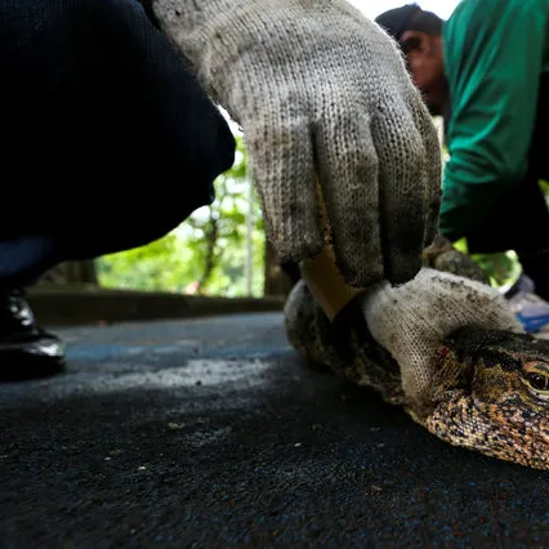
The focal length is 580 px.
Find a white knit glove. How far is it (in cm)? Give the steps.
Location: (429, 321)
Edges: (376, 342), (499, 293)
Span in pixels = sqrt((499 - 376)^2 + (342 - 293)^2) = 132 px
Actual span ≈ 10.7 cm
Distance from the camera = focal length * actual span / span in pixels = 580 * 10.7 / 132 = 47.0 cm
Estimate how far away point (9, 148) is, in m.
0.501
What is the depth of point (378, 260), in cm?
35.6
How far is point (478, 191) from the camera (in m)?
0.713
